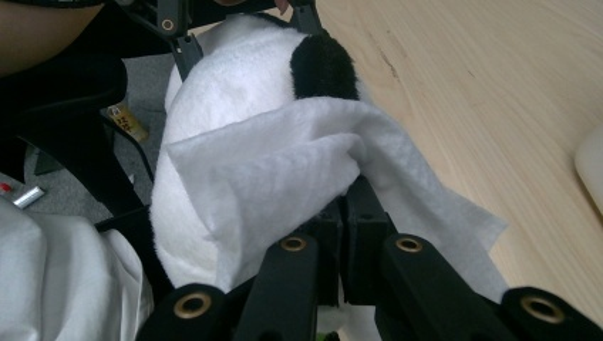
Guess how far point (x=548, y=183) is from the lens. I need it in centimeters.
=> 27.8 centimeters
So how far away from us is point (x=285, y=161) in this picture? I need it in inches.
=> 3.3 inches
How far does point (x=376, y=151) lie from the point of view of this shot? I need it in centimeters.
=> 10.7 centimeters
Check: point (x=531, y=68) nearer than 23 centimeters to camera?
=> no
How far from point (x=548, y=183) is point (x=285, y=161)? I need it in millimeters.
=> 300 millimeters
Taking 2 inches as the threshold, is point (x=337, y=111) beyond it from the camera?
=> yes
